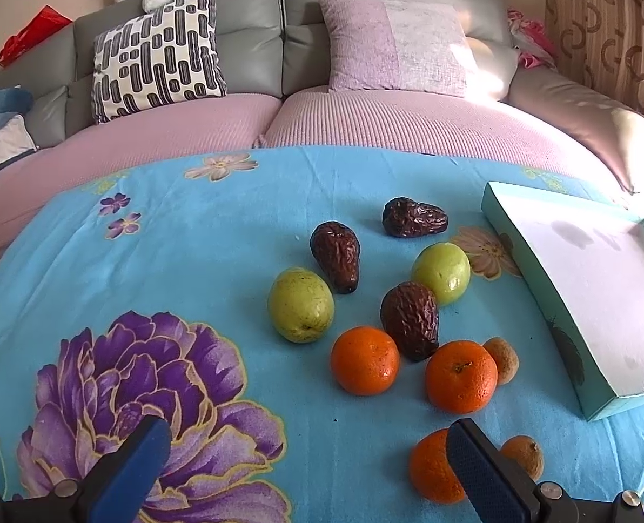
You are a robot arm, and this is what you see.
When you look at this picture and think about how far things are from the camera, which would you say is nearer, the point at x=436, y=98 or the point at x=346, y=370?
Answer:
I'd say the point at x=346, y=370.
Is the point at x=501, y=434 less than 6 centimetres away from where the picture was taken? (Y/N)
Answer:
N
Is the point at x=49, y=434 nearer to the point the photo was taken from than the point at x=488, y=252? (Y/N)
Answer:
Y
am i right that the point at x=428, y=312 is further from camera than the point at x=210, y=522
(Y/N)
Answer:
Y
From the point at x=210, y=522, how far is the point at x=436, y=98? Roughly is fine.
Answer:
roughly 79 centimetres
